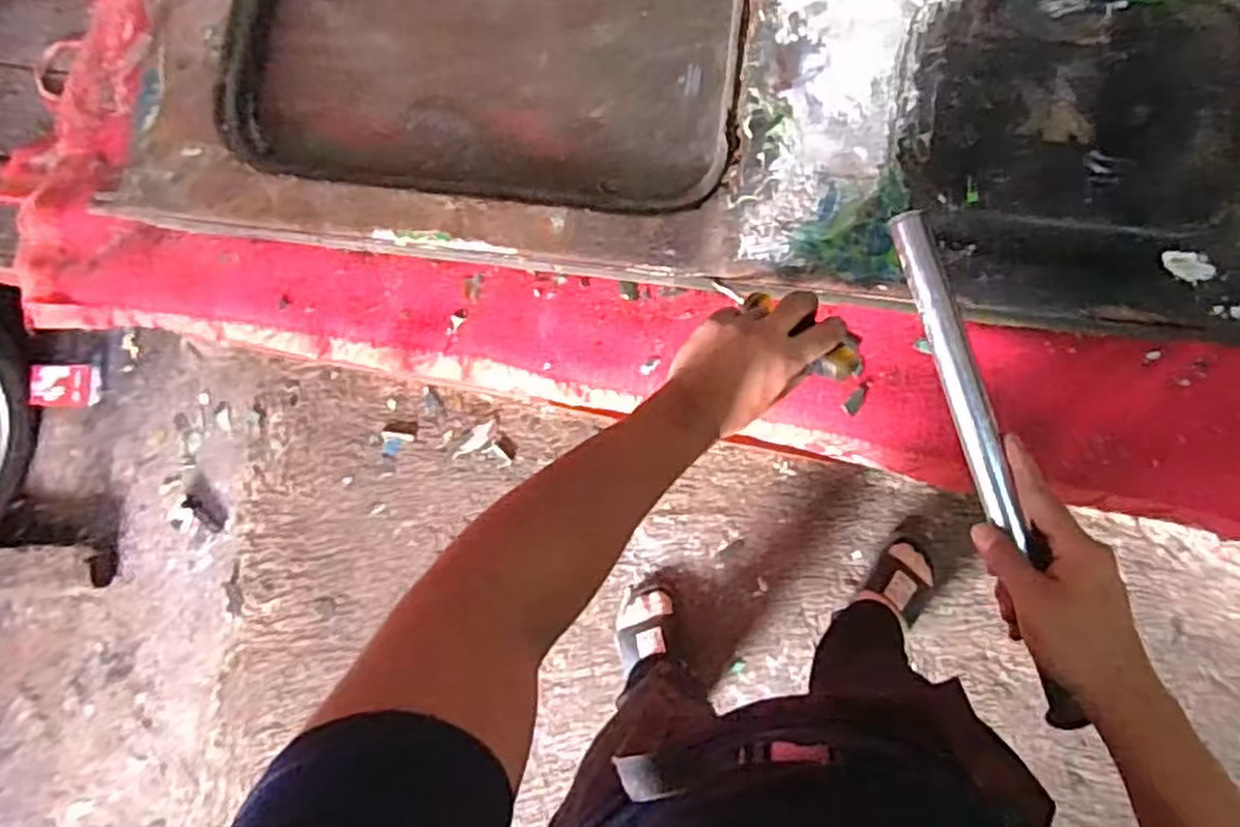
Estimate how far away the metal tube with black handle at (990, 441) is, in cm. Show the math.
Endpoints: (910, 211), (1076, 729)
Actual size ≈ 34.3 cm
Size in pixels = √((1076 - 910)² + (729 - 211)²) = 544 px
Focal length ≈ 770 px
Distance from the camera = focal length · actual size / size in pixels = 770 · 34.3 / 544 = 48.5 cm
